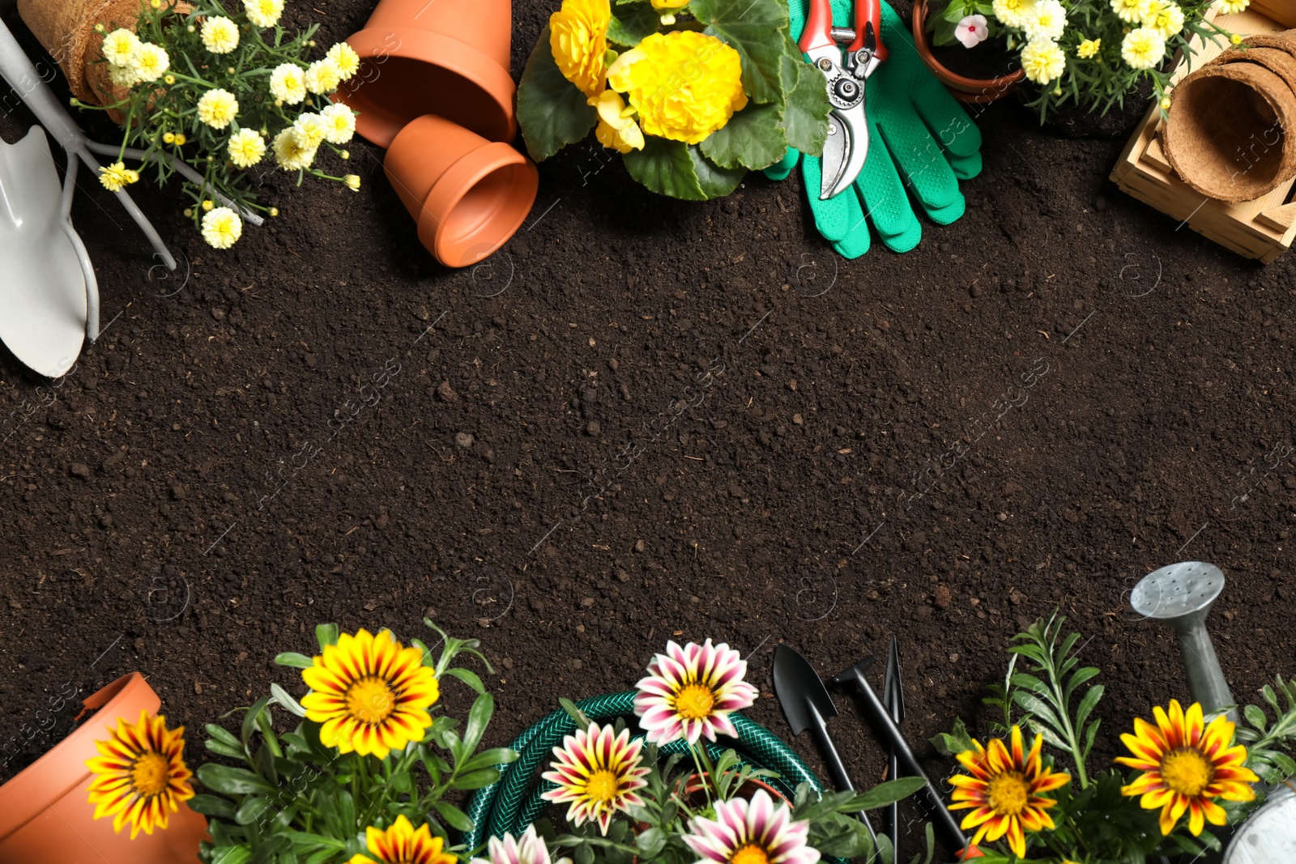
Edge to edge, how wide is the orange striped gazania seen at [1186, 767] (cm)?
7.3 cm
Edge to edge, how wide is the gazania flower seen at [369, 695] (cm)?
6.8 cm
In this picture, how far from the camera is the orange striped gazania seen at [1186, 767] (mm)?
669 mm
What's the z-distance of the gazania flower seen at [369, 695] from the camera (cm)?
63.3 cm
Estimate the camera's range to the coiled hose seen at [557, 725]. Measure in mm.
857 mm
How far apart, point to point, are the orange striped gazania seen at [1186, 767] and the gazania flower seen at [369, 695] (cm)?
42.5 cm
